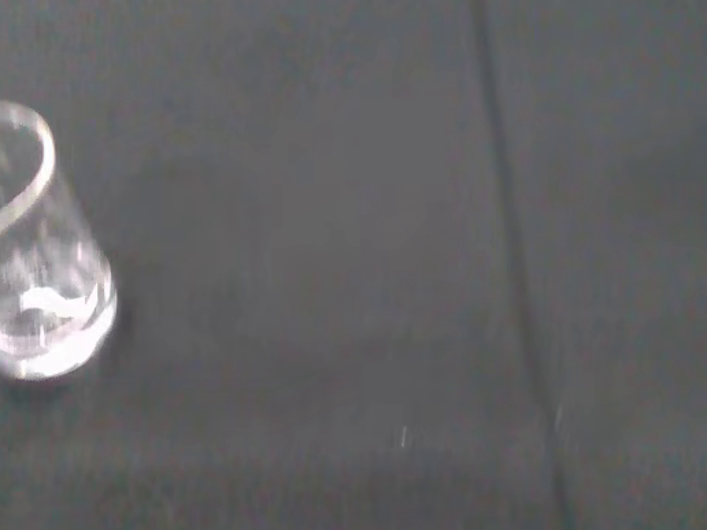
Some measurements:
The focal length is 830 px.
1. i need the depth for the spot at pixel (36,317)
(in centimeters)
Roughly 35.8 cm.
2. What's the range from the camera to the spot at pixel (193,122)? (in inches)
Roughly 18.5 in.
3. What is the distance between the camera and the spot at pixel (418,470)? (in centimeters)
Roughly 34.8 cm.
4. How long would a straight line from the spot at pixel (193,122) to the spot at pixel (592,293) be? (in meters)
Roughly 0.235 m.
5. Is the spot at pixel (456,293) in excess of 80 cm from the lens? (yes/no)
No.
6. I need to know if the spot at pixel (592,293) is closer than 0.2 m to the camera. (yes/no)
No.
